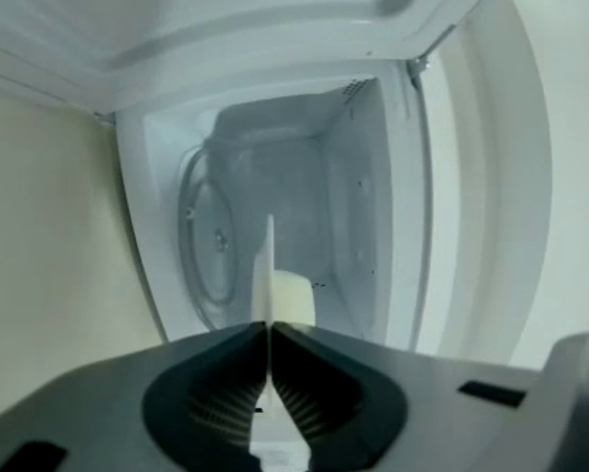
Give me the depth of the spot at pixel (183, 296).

~0.189 m

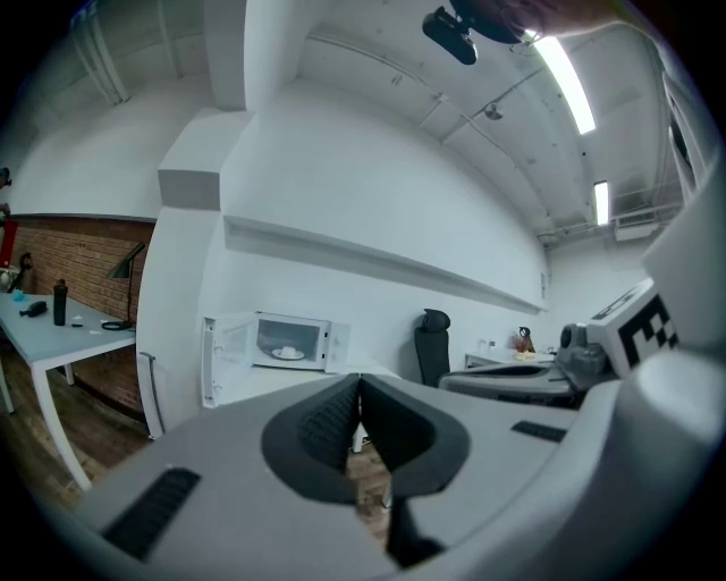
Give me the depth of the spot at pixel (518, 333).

~2.123 m

